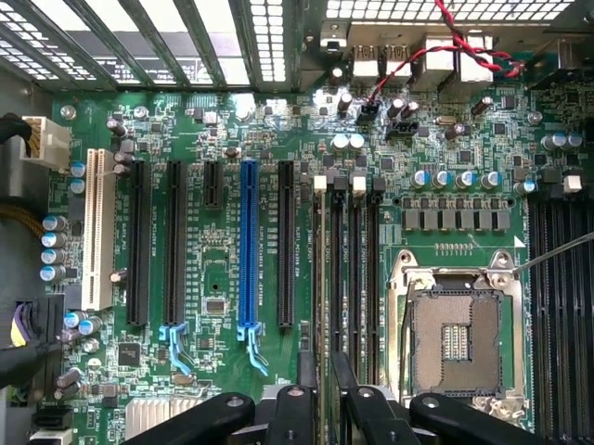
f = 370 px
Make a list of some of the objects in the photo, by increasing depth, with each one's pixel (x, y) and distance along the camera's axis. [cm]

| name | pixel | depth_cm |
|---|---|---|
| blue PCIe slot | [249, 327] | 19.3 |
| white PCI slot | [100, 197] | 19.3 |
| white power connector | [54, 152] | 19.4 |
| silver heatsink | [141, 414] | 19.5 |
| black PCIe slot | [138, 235] | 19.8 |
| black PCIe slot | [174, 300] | 20.1 |
| black RAM slot | [286, 271] | 20.1 |
| black RAM slot | [213, 171] | 20.2 |
| black PCIe slot | [372, 298] | 20.5 |
| black RAM slot | [562, 286] | 20.6 |
| black PCIe slot | [355, 209] | 20.7 |
| black RAM slot | [336, 241] | 20.7 |
| green motherboard | [267, 230] | 20.8 |

